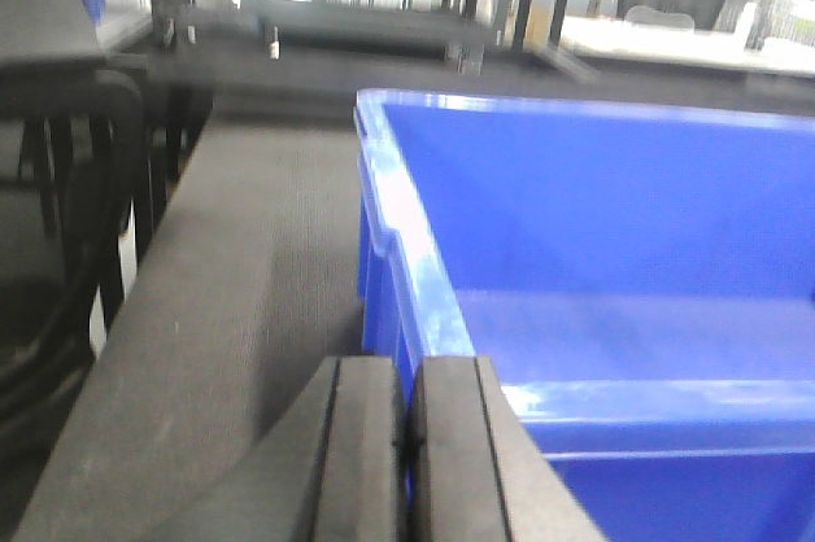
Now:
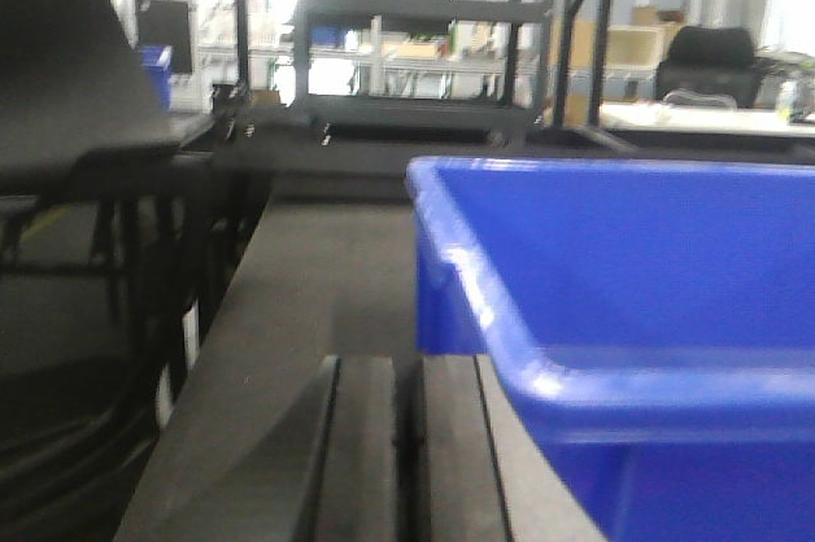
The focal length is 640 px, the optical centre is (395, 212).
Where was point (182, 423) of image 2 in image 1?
[107, 373]
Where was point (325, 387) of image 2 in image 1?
on the gripper
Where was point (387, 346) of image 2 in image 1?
[327, 293]
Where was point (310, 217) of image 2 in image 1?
[254, 138]
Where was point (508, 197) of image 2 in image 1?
[458, 140]
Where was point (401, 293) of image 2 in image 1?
[346, 228]
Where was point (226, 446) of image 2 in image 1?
[153, 398]
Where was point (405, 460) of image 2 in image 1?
on the gripper
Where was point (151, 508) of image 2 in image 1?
[69, 468]
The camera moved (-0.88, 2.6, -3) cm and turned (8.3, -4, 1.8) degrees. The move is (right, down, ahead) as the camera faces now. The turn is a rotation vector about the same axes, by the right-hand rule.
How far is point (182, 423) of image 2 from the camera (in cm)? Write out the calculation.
Match in image 1: (107, 373)
Lens distortion: small
Without the rotation = (107, 373) rotated by (-8.3, 4, -1.8) degrees = (153, 478)
Disparity in y = 478 − 423 = 55 px
Pixels from centre = 478 − 212 = 266 px
Depth = (focal length × move down − pixels from centre × move ahead) ÷ disparity = (640 × 2.6 − 266 × (-3)) ÷ 55 = (1664 − (-798)) ÷ 55 = 2462 ÷ 55 = 44.8 cm
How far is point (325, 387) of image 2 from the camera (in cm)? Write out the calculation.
Match in image 1: it moves with the camera, so can't triangulate
Depth by eye ≈ 9.7 cm
